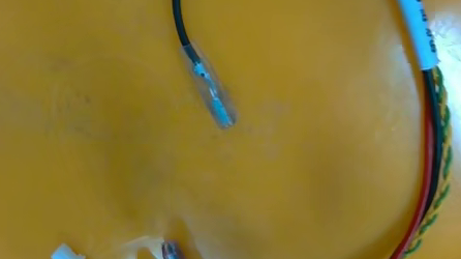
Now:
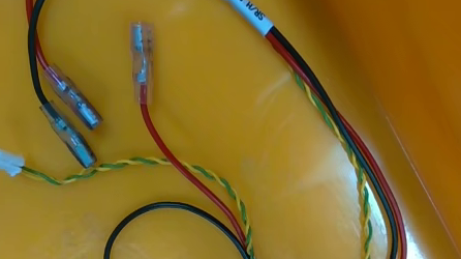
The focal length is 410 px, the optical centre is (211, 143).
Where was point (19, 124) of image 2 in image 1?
out of view
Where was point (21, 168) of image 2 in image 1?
out of view
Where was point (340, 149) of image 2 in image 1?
out of view
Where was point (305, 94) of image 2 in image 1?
out of view
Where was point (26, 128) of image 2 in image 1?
out of view
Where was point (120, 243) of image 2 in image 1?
out of view
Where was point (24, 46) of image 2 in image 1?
out of view
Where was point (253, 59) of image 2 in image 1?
out of view
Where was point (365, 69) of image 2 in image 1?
out of view
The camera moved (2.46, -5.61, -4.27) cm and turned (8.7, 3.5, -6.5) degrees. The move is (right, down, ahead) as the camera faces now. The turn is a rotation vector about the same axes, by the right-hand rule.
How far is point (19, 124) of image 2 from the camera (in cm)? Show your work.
Match in image 1: out of view, so can't triangulate
Depth by eye ≈ 12.5 cm
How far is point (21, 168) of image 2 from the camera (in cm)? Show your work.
Match in image 1: out of view, so can't triangulate
Depth by eye ≈ 12.7 cm
